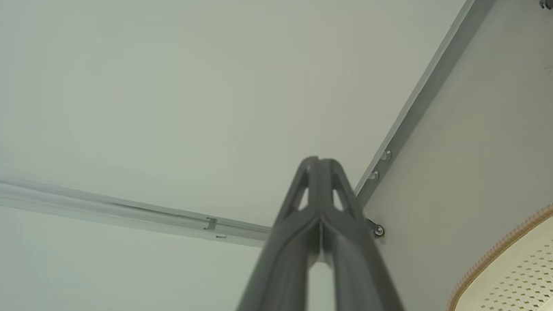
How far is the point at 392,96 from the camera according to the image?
85.6cm

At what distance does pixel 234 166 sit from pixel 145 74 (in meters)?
0.345

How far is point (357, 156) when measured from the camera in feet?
3.210

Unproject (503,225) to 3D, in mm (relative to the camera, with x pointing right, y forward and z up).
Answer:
(420, 582, -131)

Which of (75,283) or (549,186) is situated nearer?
(549,186)

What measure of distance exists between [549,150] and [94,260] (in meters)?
1.018

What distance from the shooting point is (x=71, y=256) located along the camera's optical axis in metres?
0.872

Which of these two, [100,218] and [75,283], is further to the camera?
[100,218]

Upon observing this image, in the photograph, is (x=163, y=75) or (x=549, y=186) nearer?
(x=549, y=186)

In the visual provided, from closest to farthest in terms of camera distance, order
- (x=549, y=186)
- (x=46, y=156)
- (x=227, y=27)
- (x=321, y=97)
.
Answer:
(x=549, y=186)
(x=227, y=27)
(x=321, y=97)
(x=46, y=156)

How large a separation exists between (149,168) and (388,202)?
2.332 feet

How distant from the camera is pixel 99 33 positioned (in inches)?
30.37

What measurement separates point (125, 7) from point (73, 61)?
19.4 cm

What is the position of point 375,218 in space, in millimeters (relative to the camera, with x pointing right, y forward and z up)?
(311, 1036, -199)

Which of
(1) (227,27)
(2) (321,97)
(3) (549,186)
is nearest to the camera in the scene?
(3) (549,186)

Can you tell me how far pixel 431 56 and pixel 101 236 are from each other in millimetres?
974

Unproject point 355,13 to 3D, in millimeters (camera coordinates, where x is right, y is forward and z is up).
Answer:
(180, 731, 324)

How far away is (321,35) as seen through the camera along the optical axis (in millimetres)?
763

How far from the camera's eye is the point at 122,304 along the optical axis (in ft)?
2.693

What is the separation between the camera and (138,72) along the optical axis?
830 mm

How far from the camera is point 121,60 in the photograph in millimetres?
811

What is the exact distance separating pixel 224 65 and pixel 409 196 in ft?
1.954

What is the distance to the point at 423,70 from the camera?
2.648ft
